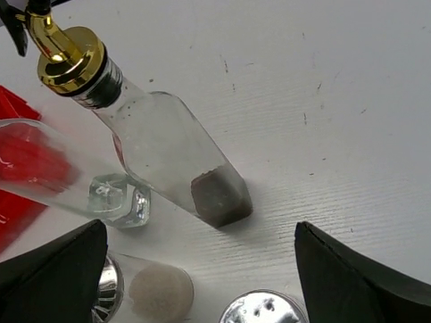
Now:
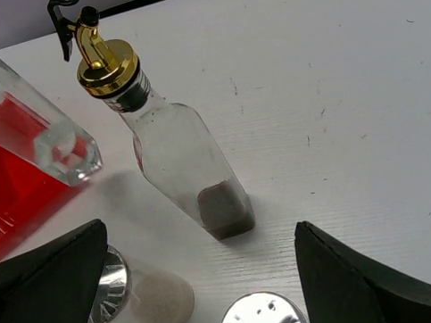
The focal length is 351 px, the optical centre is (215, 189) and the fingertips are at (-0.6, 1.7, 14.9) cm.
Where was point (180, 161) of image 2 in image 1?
[165, 155]
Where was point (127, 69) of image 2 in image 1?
[92, 60]
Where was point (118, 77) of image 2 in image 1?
[83, 70]
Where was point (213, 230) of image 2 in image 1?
[209, 219]
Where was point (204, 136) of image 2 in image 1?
[190, 125]
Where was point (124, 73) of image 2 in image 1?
[89, 65]
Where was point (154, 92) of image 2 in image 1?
[127, 82]
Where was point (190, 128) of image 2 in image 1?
[173, 118]
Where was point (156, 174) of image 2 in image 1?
[140, 170]
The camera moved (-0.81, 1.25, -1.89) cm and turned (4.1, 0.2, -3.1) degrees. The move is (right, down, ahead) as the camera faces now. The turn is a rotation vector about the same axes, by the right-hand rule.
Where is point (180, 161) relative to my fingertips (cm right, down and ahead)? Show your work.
Same point in image 1: (165, 155)
Lens distortion: small
With the camera's turn undone = (165, 155) rotated by (-4.1, -0.2, 3.1) degrees = (165, 178)
Parallax in y = 178 - 161 = 17 px
Pixels from centre = 178 - 189 = -11 px
Depth = (focal length · move down - pixels from centre · move ahead) / parallax = (351 · 1.25 - (-11) · (-1.89)) / 17 = (438.75 - 20.79) / 17 = 417.96 / 17 = 24.6 cm
Right of the camera = (x - centre x) · depth / focal length = (180 - 215) · 24.6 / 351 = -2.5 cm
Down from the camera = (y - centre y) · depth / focal length = (161 - 189) · 24.6 / 351 = -2.0 cm
Offset = (right, down, depth) - fingertips = (-2.5, -2.0, 24.6) - (-0.6, 1.7, 14.9) = (-1.9, -3.7, 9.7) cm
Between the fingers? no
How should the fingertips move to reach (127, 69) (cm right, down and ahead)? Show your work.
Same point in image 1: (92, 60)
Lens distortion: small
With the camera's turn undone = (92, 60) rotated by (-4.1, -0.2, 3.1) degrees = (100, 81)
Parallax in x = 100 - 127 = -27 px
Pixels from centre = 100 - 215 = -115 px
Depth = (focal length · move right - pixels from centre · move ahead) / parallax = (351 · (-0.81) - (-115) · (-1.89)) / (-27) = (-284.31 - 217.35) / (-27) = -501.66 / (-27) = 18.6 cm
Right of the camera = (x - centre x) · depth / focal length = (127 - 215) · 18.6 / 351 = -4.7 cm
Down from the camera = (y - centre y) · depth / focal length = (69 - 189) · 18.6 / 351 = -6.4 cm
Offset = (right, down, depth) - fingertips = (-4.7, -6.4, 18.6) - (-0.6, 1.7, 14.9) = (-4.1, -8.1, 3.7) cm
Between the fingers? no
